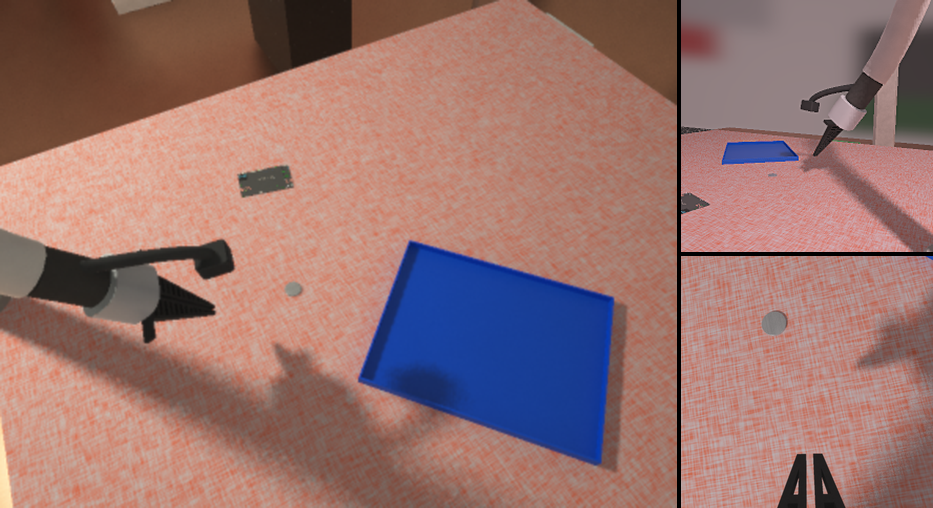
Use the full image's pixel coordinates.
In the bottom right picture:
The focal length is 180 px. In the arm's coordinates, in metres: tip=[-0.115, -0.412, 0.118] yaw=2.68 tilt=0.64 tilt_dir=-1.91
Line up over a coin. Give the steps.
Coin: pixel (773, 323)
Going straight down, the gripper lands at: (815, 437)
Error right in the image ≈ -0.036 m
Error up in the image ≈ 0.104 m
Image right, in the arm's axes = (cos(yaw), sin(yaw)) = (cos(2.68), sin(2.68)) = (-0.895, 0.445)
Image up, in the arm's axes = (-sin(yaw), cos(yaw)) = (-0.445, -0.895)
Move = error right · image right + error up · image up = -0.036 · (-0.895, 0.445) + 0.104 · (-0.445, -0.895) = (-0.014, -0.109) m
Goal = tip + move = (-0.115, -0.412) + (-0.014, -0.109) = (-0.129, -0.521) m
Distance to move = √((-0.014)² + (-0.109)²) = 0.110 m
Already lined up (within 0.02 m)? 0.110 ≥ 0.02, so no
